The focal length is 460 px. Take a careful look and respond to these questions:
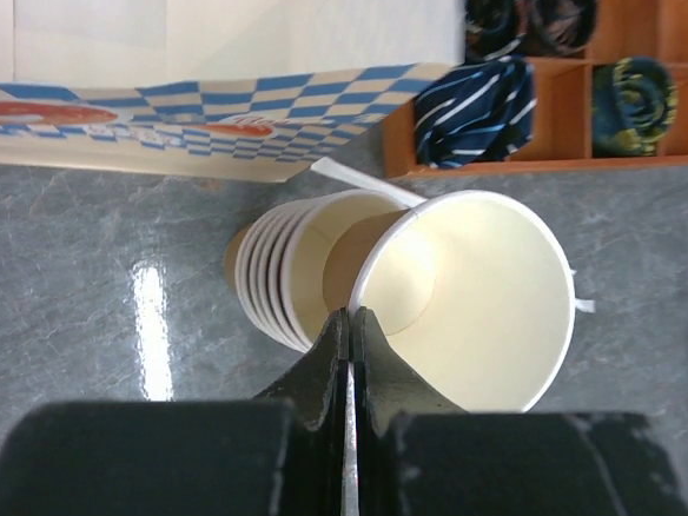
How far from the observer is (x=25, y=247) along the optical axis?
0.329 metres

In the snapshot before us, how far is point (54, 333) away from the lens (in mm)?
338

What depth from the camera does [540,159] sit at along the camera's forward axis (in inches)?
16.99

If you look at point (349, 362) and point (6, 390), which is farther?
point (6, 390)

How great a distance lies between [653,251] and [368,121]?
1.526 feet

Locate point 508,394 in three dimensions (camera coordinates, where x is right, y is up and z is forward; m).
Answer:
(0.062, -0.051, 0.172)

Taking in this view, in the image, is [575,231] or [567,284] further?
[575,231]

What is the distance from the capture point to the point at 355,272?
14.9cm

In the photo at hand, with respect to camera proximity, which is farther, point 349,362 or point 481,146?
point 481,146

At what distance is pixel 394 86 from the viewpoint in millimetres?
118

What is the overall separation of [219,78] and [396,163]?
0.282 meters

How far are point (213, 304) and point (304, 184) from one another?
12.0cm

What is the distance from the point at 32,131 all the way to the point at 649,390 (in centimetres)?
60.3

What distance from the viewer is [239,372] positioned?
0.376 metres

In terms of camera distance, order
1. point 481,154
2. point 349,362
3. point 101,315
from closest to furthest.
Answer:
1. point 349,362
2. point 101,315
3. point 481,154

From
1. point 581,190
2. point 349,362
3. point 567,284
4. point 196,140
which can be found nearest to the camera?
point 349,362

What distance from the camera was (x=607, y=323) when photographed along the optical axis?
47.7 centimetres

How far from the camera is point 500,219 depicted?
0.547ft

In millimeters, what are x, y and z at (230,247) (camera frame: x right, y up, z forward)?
(-86, 8, 355)

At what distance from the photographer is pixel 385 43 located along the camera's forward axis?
10.1 cm

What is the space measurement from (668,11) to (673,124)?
0.114 m

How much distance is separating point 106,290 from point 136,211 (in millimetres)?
62

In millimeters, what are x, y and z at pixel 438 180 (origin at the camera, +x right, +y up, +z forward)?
(85, 69, 411)
